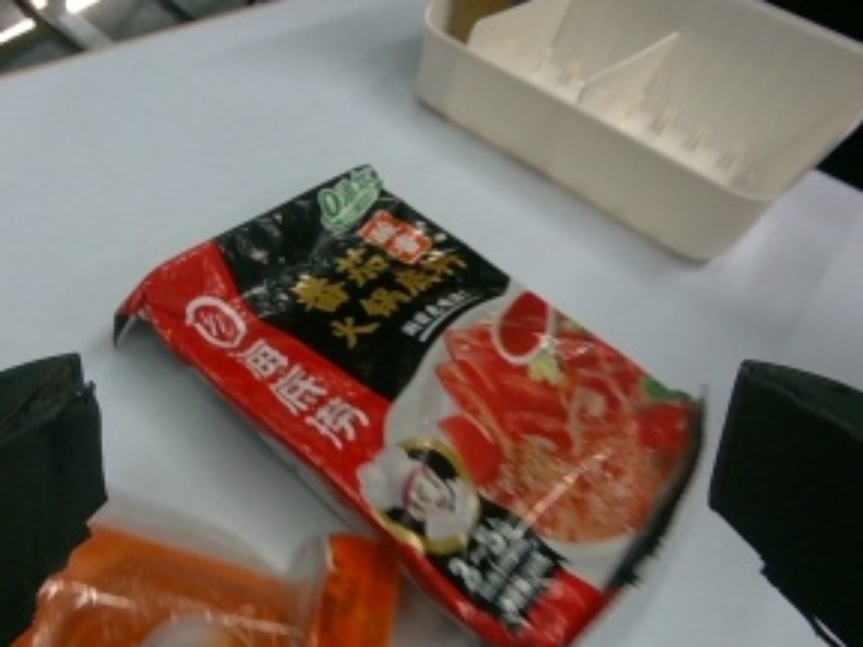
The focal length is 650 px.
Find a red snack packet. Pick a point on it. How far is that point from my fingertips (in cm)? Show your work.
Where the fingertips would meet: pixel (397, 403), depth: about 11.4 cm
Red snack packet: pixel (474, 426), depth: about 22.6 cm
Forward = object depth - fingertip depth = 22.6 - 11.4 = 11.2 cm
Right of the fingertips: about 3.7 cm
Down from the fingertips: about 1.6 cm
Distance = sqrt(forward^2 + right^2 + down^2) = sqrt(11.2^2 + 3.7^2 + 1.6^2) = 11.9 cm
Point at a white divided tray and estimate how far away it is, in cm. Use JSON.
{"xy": [675, 103], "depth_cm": 42.7}
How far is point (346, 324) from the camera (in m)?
0.26
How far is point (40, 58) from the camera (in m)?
1.53
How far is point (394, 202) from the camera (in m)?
0.31
